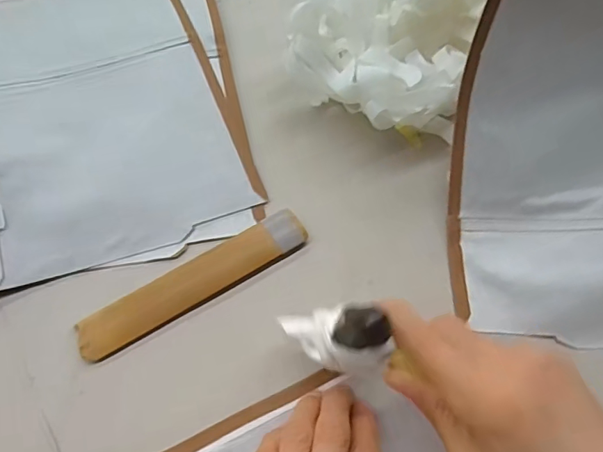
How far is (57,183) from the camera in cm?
35.1

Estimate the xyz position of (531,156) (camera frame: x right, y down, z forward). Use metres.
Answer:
(0.162, -0.049, 0.367)

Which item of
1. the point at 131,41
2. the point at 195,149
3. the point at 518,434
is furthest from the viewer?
the point at 131,41

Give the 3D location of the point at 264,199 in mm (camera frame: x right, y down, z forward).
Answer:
(-29, -20, 372)

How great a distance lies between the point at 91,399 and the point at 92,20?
0.35m

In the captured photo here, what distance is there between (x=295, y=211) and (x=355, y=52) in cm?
13.4

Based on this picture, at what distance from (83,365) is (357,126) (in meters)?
0.28

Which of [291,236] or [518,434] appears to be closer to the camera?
[518,434]

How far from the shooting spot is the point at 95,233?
1.125 ft

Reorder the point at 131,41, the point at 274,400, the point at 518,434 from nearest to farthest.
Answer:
the point at 518,434 < the point at 274,400 < the point at 131,41

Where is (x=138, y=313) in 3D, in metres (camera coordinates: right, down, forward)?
(-0.111, 0.060, 0.318)

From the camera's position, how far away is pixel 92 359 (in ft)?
0.98

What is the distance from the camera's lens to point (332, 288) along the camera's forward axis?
33.8cm

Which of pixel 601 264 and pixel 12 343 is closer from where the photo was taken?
pixel 12 343

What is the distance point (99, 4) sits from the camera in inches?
17.78

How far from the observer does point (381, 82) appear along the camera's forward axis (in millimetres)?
363

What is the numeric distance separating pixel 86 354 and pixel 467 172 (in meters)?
0.29

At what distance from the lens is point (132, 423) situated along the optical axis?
291mm

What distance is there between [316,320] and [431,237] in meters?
0.12

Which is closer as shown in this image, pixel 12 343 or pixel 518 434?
pixel 518 434

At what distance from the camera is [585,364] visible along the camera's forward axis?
0.32m

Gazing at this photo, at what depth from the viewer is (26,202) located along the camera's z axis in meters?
0.34

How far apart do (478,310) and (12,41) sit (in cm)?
45.1
